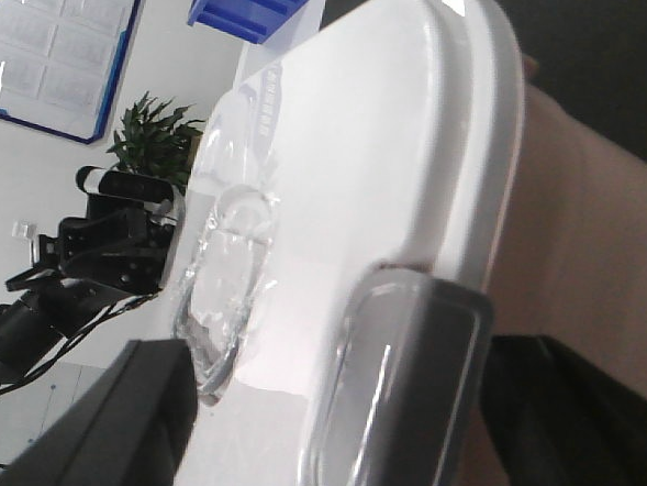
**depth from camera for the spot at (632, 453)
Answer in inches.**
about 2.8 inches

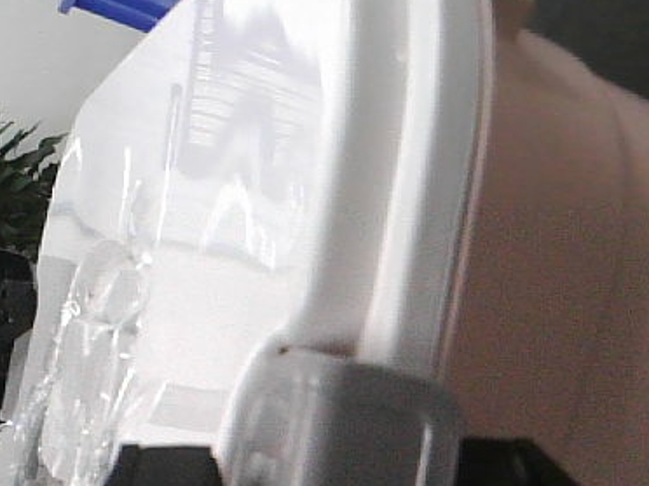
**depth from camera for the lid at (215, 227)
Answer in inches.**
about 5.9 inches

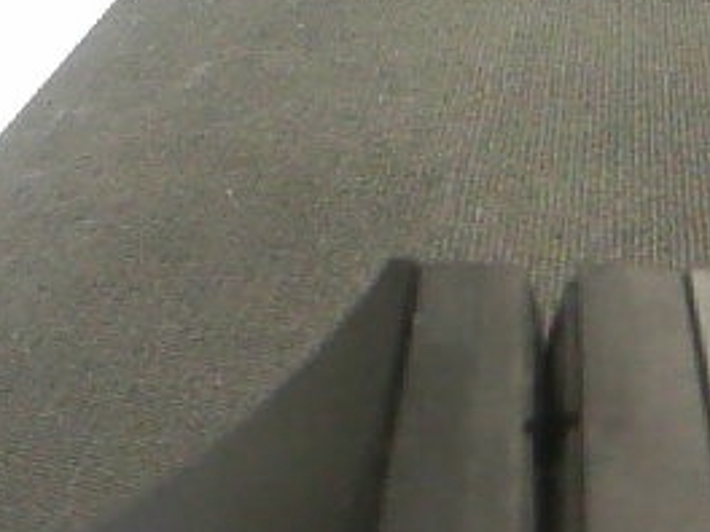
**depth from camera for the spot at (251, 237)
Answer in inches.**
about 14.5 inches

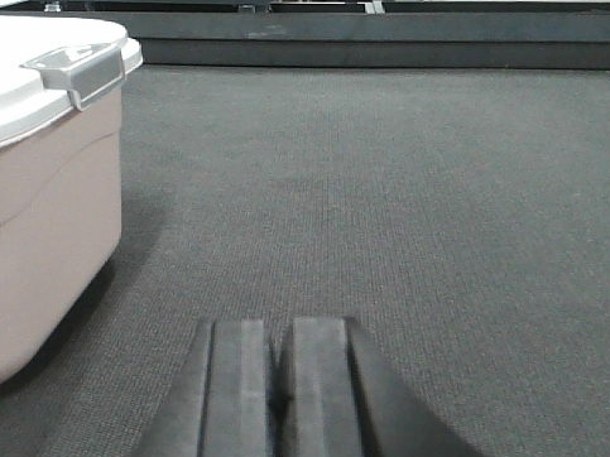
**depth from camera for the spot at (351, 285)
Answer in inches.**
about 15.8 inches

